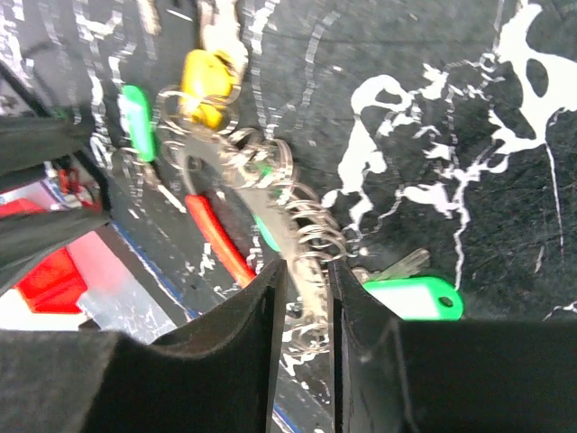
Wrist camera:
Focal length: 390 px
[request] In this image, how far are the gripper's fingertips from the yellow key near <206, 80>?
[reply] 99 millimeters
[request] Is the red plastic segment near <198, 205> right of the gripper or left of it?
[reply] left
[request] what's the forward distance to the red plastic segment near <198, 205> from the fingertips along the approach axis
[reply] 78 millimeters
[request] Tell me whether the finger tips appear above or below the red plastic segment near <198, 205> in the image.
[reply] below
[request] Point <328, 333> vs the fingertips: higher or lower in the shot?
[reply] lower
